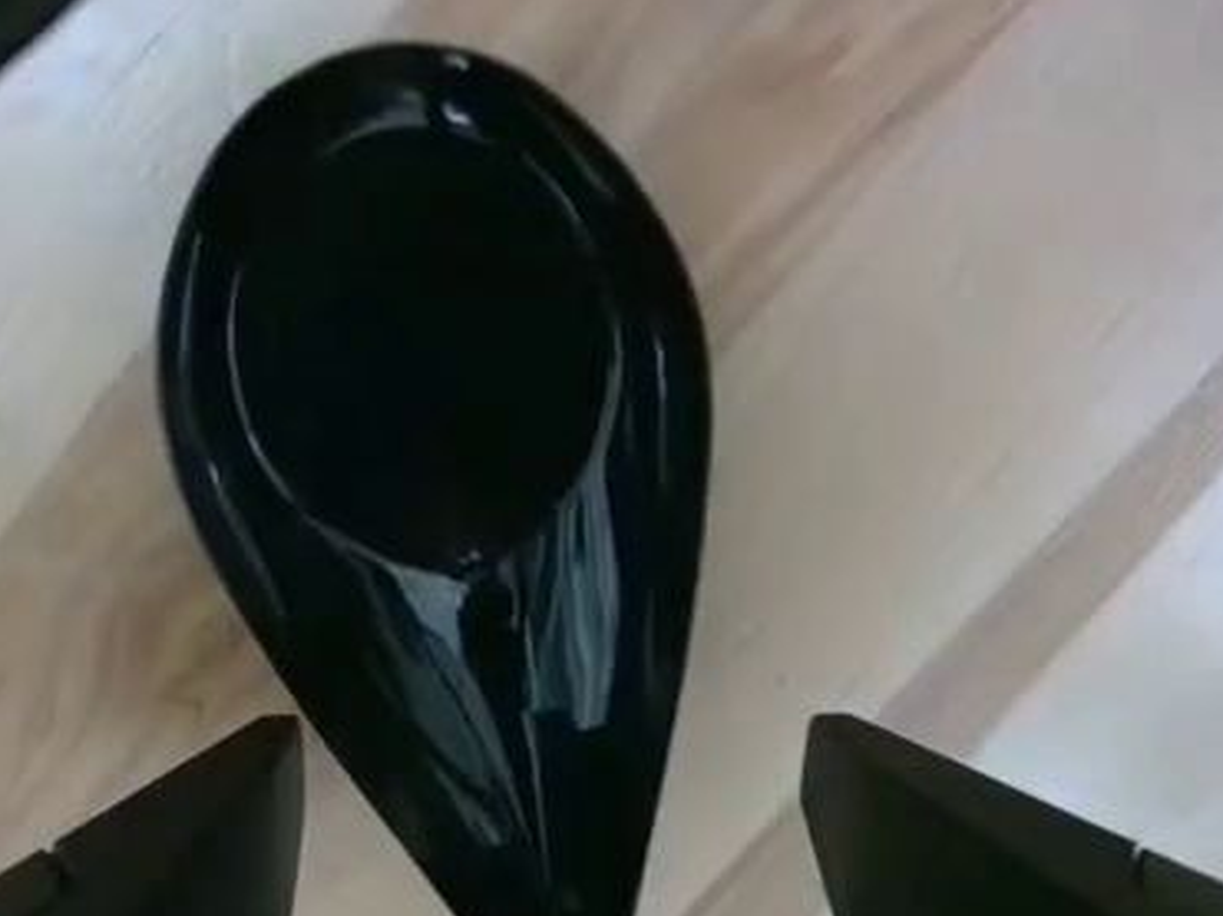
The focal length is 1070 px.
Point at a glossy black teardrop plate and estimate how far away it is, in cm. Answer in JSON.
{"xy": [424, 345], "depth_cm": 9.9}
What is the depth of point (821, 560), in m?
0.120
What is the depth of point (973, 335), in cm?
11.4
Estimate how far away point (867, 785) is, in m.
0.092
